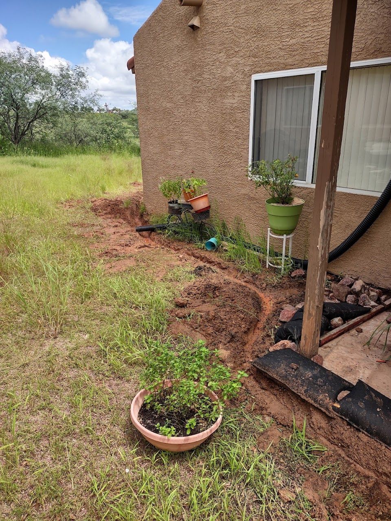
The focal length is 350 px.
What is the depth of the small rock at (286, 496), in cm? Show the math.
Endpoints: (278, 495), (295, 495)
Physical size ≈ 8.9 cm
Size in the image = 295 − 278 = 17 px
Distance from the camera = focal length × physical size / size in the image = 350 × 8.9 / 17 = 183.2 cm
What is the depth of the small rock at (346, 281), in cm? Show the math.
Endpoints: (340, 280), (353, 283)
Physical size ≈ 15.4 cm
Size in the image = √((353 − 340)² + (283 − 280)²) = 13 px
Distance from the camera = focal length × physical size / size in the image = 350 × 15.4 / 13 = 414.6 cm
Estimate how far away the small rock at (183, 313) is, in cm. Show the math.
Endpoints: (175, 313), (190, 313)
Physical size ≈ 15.7 cm
Size in the image = 190 − 175 = 15 px
Distance from the camera = focal length × physical size / size in the image = 350 × 15.7 / 15 = 366.3 cm
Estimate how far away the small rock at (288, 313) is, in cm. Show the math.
Endpoints: (290, 305), (282, 322)
Physical size ≈ 18.3 cm
Size in the image = √((290 − 282)² + (322 − 305)²) = 19 px
Distance from the camera = focal length × physical size / size in the image = 350 × 18.3 / 19 = 337.1 cm
